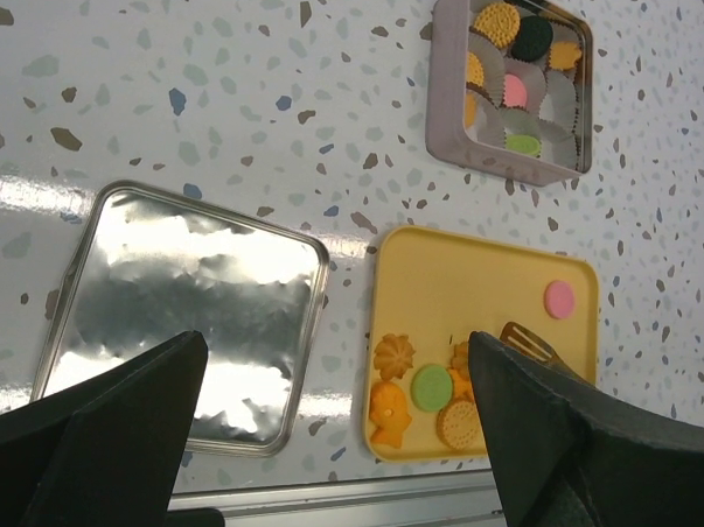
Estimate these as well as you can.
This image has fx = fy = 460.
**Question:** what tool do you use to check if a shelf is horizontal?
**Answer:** a spirit level

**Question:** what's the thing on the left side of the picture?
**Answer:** it's a shiny, silver rectangular metal lid or tray.

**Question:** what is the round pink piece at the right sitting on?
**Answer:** it's lying on the yellow tray.

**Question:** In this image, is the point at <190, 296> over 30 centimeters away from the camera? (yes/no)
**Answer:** Yes.

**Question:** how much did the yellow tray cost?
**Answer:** can't tell from a photo

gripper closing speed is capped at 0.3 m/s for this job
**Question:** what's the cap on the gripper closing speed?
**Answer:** it's capped at 0.3 m/s.

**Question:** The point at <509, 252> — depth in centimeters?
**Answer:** About 49.9 centimeters.

